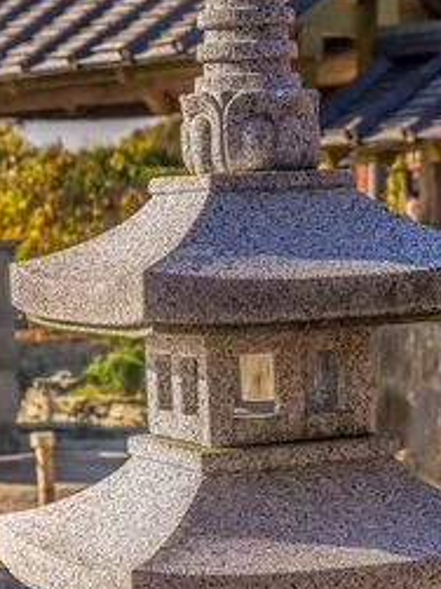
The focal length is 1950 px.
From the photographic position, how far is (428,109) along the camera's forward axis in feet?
44.2

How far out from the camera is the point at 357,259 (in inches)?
195

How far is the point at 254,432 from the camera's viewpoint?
5049 millimetres

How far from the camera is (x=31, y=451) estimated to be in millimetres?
18981

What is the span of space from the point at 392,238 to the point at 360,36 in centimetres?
1021

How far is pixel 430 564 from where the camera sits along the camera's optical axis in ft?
15.8

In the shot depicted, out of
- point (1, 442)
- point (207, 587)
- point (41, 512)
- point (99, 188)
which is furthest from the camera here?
point (99, 188)

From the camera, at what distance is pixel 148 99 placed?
1615 cm

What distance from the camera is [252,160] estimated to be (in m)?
5.16

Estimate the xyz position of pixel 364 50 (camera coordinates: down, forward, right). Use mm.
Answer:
(-1844, 15092, 1090)

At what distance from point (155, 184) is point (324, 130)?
8.44 m

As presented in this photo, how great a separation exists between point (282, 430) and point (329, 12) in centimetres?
993

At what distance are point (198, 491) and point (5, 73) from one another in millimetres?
10818

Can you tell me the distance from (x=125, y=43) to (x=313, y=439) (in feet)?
32.4

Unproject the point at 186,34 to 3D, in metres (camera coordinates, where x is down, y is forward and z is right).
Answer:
(-1.90, 14.49, -0.25)

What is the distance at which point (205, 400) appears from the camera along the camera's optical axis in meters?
5.04

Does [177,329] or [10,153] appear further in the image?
[10,153]

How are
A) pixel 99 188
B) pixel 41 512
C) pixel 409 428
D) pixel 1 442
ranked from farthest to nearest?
pixel 99 188
pixel 1 442
pixel 409 428
pixel 41 512

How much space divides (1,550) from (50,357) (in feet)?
67.6

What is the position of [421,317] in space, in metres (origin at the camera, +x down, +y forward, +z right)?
(0.06, 5.00, 0.51)

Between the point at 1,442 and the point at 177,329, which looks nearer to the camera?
the point at 177,329

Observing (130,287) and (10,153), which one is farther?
(10,153)

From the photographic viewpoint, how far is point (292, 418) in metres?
5.08
